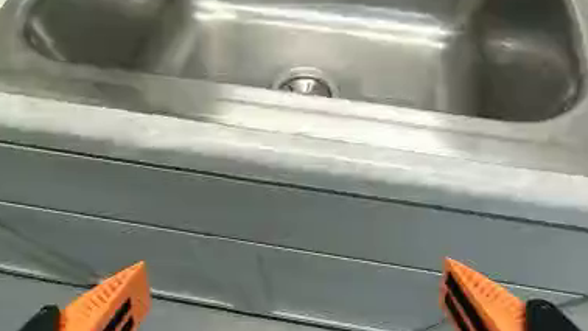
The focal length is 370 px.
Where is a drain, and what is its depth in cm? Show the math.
Pixel: (299, 80)
Edges: (281, 78), (332, 84)
Size in the image = √((332 − 281)² + (84 − 78)²) = 51 px
Actual size ≈ 7.9 cm
Depth = focal length × actual size ÷ size in the image = 370 × 7.9 ÷ 51 = 57.3 cm
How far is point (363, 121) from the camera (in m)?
0.294
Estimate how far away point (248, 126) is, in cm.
29.3
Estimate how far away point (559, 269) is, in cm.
36.5
